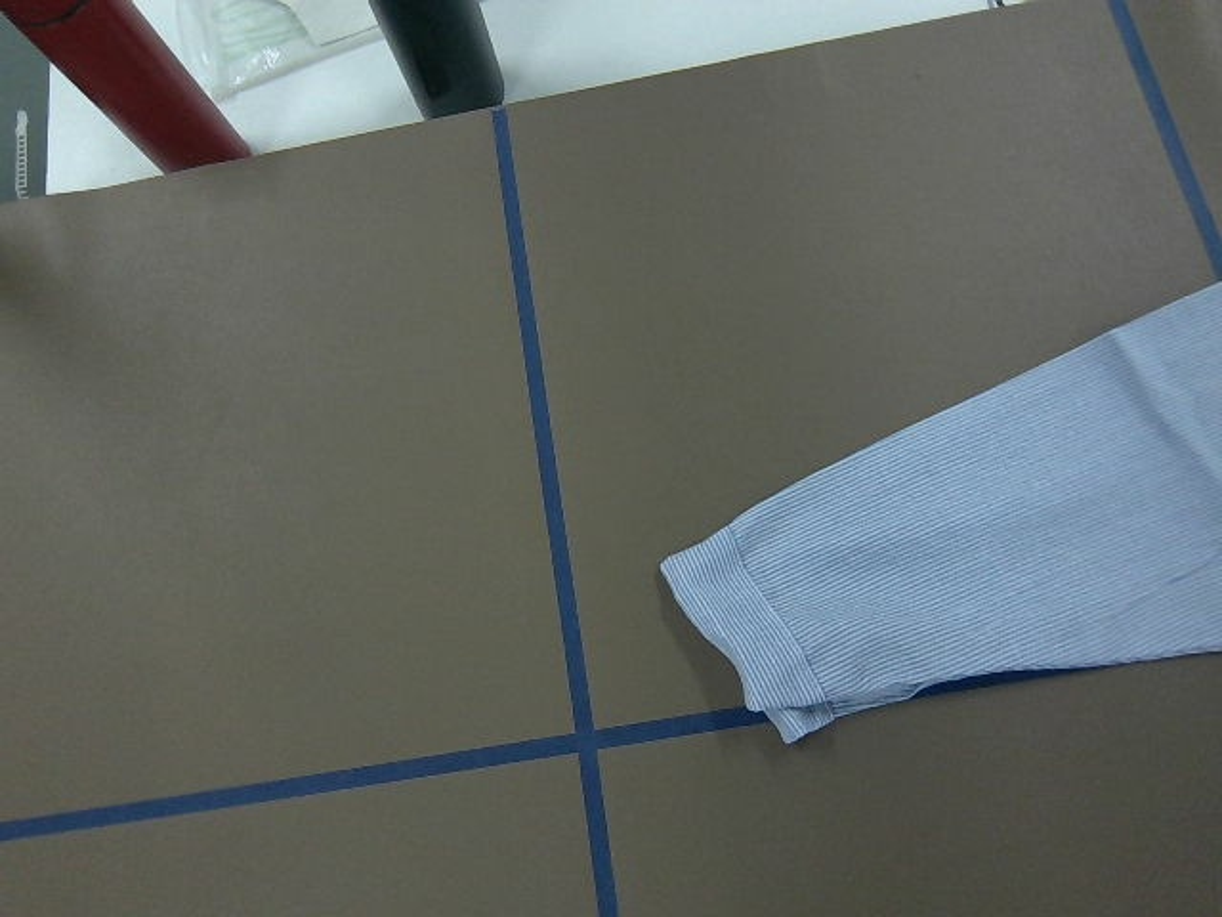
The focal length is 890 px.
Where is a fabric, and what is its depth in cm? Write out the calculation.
Position in the image: (1033, 526)
Edge pixels: (935, 415), (1056, 668)
Size in pixels = √((1056 − 935)² + (668 − 415)²) = 280 px
Actual size ≈ 14.7 cm
Distance from the camera = focal length × actual size / size in pixels = 890 × 14.7 / 280 = 46.7 cm
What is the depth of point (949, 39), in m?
0.565
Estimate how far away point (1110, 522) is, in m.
0.475
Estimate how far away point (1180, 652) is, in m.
0.454
